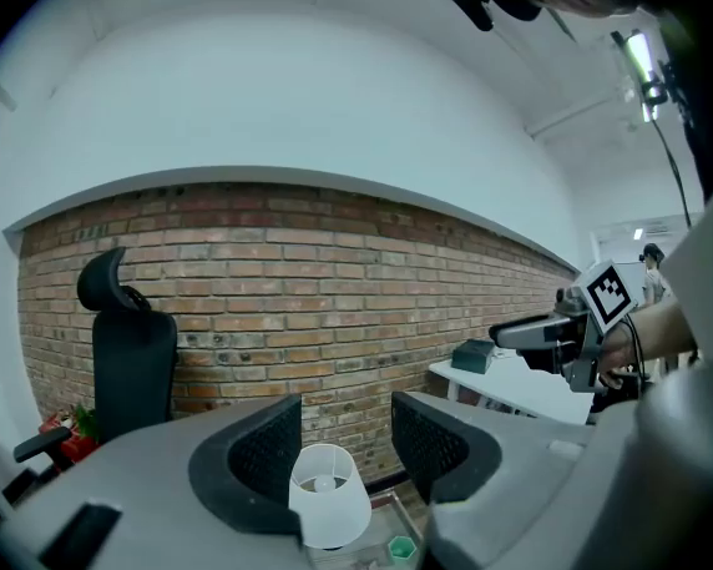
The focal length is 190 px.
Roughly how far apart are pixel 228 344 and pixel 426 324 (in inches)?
31.06

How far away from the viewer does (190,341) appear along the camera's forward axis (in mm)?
483

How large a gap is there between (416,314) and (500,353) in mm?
506

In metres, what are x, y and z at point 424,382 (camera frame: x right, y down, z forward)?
(0.322, 0.452, 0.795)

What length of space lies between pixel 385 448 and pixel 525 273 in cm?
154.0

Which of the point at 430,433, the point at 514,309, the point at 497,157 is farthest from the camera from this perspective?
the point at 514,309

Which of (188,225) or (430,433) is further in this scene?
(188,225)

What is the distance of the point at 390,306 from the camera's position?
2.453 feet

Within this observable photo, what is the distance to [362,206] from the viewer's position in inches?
28.74

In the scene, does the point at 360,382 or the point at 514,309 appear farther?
the point at 514,309

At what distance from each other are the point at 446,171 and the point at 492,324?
898 millimetres

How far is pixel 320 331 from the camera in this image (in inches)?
25.32

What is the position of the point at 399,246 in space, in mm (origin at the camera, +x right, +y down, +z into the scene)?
(180, -163, 780)

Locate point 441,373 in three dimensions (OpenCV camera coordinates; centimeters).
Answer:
(34.8, 35.4, 68.3)

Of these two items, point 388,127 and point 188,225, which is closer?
point 188,225

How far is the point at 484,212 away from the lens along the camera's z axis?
808 millimetres

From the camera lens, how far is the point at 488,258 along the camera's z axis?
1007 millimetres

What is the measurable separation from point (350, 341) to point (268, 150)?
695 mm

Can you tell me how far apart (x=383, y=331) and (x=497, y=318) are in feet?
2.753

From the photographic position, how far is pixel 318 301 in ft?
2.124

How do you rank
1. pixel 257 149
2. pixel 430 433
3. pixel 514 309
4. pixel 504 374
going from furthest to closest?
pixel 514 309 > pixel 504 374 > pixel 257 149 > pixel 430 433

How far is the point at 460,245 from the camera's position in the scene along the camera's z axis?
92.0cm

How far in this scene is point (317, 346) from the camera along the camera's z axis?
2.083 feet
